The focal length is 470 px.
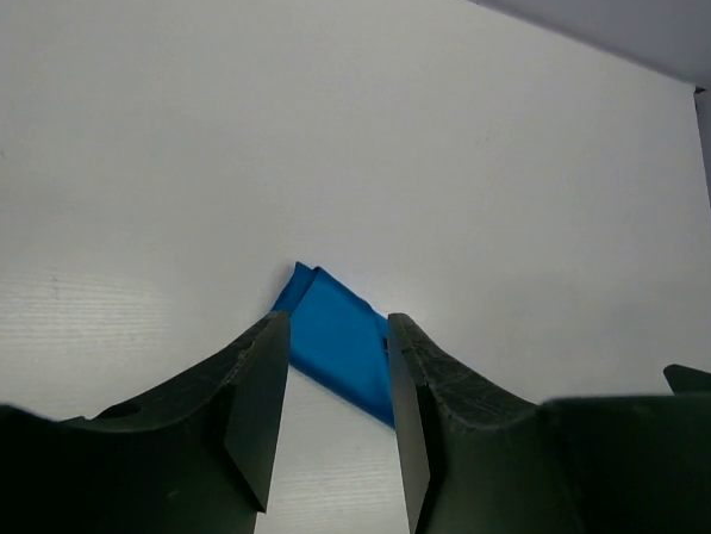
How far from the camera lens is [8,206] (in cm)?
35.4

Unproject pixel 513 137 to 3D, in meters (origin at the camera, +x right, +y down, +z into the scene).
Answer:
(0.201, -0.163, 0.588)

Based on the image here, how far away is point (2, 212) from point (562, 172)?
2.000 ft

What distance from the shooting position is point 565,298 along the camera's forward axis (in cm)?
57.6

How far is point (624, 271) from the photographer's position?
2.068 ft

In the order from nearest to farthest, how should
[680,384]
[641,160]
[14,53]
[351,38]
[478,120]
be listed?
[14,53] → [680,384] → [351,38] → [478,120] → [641,160]

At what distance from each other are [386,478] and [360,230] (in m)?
0.242

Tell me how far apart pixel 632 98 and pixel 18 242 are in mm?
806

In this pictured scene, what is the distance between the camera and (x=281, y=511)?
397mm

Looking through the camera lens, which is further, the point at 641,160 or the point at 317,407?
the point at 641,160

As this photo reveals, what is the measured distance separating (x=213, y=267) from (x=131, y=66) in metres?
0.193

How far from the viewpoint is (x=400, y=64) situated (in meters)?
0.534

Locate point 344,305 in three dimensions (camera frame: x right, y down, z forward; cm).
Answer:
(-1.0, 3.5, 42.8)

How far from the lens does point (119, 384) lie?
36.5 cm

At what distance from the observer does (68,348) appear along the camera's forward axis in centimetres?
35.5

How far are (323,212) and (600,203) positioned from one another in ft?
1.335

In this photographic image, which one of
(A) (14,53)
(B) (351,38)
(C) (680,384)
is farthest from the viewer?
(B) (351,38)

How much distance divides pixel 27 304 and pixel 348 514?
31.9 centimetres

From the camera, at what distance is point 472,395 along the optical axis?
79 mm

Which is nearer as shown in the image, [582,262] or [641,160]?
[582,262]

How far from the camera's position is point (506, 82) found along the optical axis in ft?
1.968

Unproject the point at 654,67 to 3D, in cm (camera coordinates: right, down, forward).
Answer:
(48.1, -32.1, 74.2)
